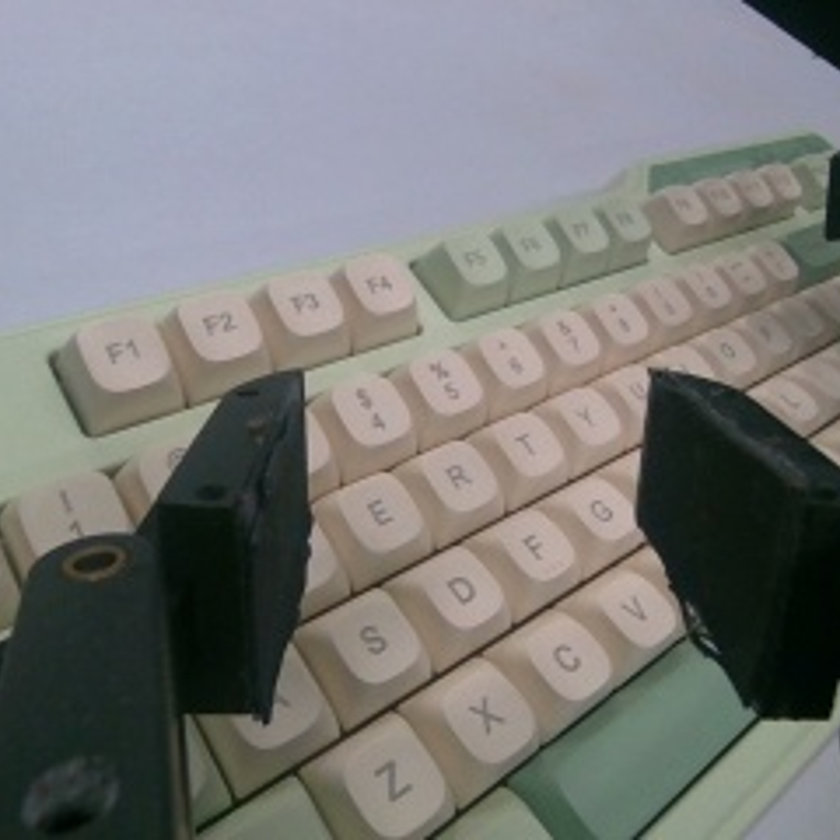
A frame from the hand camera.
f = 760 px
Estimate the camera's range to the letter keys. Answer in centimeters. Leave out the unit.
13.1
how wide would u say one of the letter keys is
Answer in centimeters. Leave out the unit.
1.7
